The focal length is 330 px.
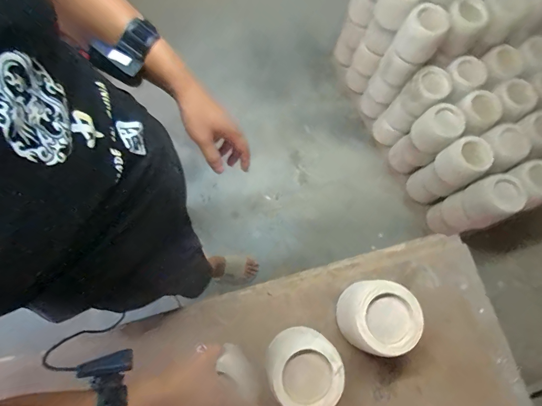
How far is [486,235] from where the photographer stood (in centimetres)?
151.7

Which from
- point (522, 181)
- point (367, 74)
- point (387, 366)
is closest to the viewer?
point (387, 366)

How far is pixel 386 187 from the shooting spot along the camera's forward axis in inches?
54.80

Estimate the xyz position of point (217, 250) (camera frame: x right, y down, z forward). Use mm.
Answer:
(-212, 189, 1330)

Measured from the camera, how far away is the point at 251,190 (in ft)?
4.697

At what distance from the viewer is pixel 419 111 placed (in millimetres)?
1146

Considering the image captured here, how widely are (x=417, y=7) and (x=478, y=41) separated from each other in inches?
10.55

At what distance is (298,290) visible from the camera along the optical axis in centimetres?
71.5

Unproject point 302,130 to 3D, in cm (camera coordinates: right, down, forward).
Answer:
(13.8, -32.2, 147.7)

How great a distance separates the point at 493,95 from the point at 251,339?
3.423ft

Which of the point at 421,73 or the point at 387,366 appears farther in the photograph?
the point at 421,73

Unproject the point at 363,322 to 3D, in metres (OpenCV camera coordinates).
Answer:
(0.162, 0.209, 0.583)

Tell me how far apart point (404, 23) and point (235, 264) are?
1.013 metres

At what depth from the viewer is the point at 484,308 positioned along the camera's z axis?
70.9 cm

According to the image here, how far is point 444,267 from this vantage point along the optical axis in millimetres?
724

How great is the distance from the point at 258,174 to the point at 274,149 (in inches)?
5.20

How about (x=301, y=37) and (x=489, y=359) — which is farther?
(x=301, y=37)

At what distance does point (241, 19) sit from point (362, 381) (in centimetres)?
161.5

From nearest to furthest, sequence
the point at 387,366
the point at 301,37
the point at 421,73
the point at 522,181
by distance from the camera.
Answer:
the point at 387,366
the point at 522,181
the point at 421,73
the point at 301,37

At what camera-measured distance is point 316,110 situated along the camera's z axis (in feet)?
4.890

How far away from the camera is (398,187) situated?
1367 mm

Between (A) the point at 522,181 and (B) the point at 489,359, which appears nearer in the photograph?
(B) the point at 489,359

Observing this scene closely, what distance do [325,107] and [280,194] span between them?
1.458ft
